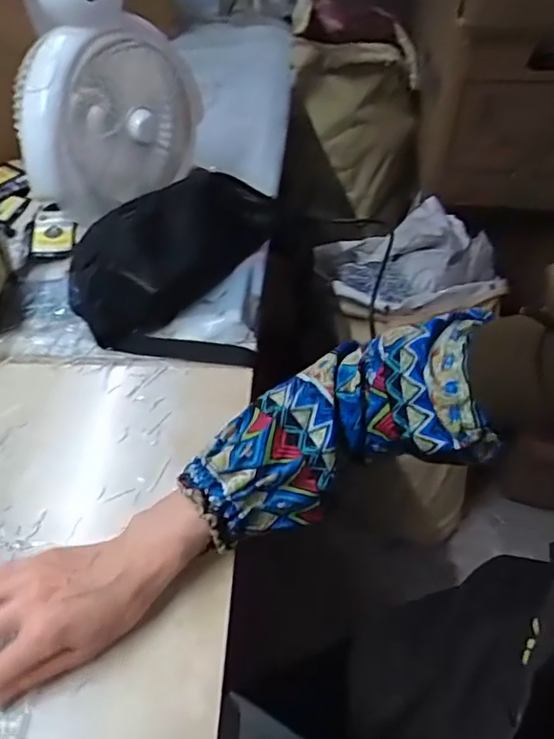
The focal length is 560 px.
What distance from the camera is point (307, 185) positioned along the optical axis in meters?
1.19

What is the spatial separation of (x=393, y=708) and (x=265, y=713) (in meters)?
0.21

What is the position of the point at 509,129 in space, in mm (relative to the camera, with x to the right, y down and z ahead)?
(354, -365, 858)

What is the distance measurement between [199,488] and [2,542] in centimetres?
17.9

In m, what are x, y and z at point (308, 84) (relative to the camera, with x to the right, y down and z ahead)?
(0.059, -0.530, 1.046)

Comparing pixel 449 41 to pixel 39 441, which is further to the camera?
pixel 449 41

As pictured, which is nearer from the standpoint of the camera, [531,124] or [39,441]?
[39,441]

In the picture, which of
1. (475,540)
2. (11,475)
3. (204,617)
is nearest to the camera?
(204,617)

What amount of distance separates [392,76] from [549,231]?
1.387ft

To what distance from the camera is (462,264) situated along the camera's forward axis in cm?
96.4

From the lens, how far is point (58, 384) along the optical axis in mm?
564

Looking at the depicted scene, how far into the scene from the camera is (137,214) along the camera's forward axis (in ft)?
1.96

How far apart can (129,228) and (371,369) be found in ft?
1.07

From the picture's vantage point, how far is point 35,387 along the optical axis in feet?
1.83

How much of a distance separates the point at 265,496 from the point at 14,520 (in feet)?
0.72

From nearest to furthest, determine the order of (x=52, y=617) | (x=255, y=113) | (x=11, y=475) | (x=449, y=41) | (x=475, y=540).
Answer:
1. (x=52, y=617)
2. (x=11, y=475)
3. (x=449, y=41)
4. (x=255, y=113)
5. (x=475, y=540)

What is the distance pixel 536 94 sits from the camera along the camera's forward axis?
80.7 cm

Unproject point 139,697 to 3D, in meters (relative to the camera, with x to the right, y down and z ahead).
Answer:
(-0.093, 0.222, 0.381)

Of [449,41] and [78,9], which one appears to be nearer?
[78,9]

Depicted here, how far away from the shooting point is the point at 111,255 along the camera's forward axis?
1.863 ft

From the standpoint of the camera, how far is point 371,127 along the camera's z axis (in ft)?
3.79

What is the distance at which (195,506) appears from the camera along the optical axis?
39.9 centimetres

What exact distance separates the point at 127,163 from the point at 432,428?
0.52m
